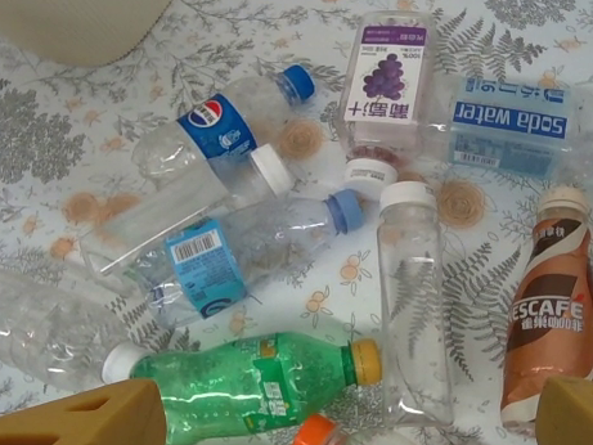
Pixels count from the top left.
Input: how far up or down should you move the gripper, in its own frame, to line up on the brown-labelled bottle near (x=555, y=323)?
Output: down by 4.4 inches
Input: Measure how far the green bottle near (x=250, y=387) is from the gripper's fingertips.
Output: about 9.3 inches
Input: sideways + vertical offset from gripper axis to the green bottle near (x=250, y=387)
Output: left by 2.4 inches, down by 6.3 inches
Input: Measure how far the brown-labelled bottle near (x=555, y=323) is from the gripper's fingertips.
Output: about 9.2 inches
